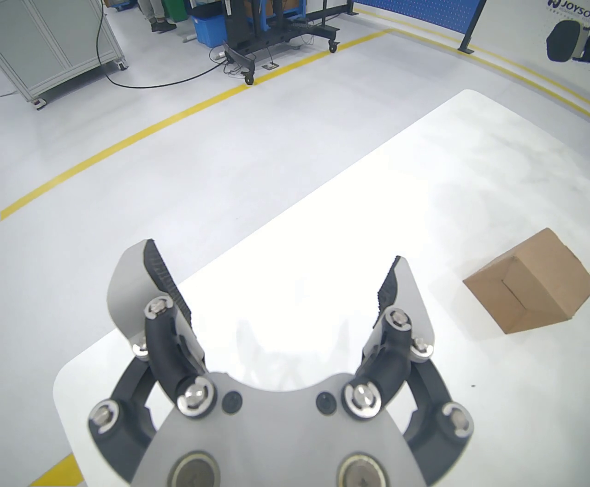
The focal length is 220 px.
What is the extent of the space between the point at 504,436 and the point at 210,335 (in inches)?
13.42

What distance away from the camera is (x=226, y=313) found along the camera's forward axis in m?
0.269

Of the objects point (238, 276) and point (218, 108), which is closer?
point (238, 276)

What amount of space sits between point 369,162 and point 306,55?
2.324 meters

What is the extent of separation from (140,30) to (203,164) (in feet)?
10.206

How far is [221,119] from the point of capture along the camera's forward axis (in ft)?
5.049

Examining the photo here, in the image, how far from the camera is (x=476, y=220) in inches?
13.25

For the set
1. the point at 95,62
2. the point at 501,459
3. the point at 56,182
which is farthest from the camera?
the point at 95,62

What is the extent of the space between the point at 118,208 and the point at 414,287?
1.447 meters

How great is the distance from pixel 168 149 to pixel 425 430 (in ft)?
5.545

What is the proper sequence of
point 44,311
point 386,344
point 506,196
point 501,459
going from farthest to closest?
point 44,311, point 506,196, point 501,459, point 386,344

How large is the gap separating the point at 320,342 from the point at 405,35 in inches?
136.93

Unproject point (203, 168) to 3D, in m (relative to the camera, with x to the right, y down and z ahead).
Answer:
(-0.469, -0.469, 1.299)

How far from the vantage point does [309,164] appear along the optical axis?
1.290 metres

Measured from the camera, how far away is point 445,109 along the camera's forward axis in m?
0.479

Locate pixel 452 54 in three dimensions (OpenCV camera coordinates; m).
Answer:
(1.736, -1.958, 2.036)

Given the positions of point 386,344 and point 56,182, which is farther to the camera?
point 56,182

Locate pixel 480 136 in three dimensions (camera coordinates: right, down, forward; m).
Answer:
(0.419, -0.234, 0.436)

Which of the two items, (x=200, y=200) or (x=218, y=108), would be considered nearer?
(x=200, y=200)

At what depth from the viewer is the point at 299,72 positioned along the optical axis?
184.2cm

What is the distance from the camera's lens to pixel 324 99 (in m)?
1.623

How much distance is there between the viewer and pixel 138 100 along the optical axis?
1.718 metres

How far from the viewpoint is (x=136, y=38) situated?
99.06 inches
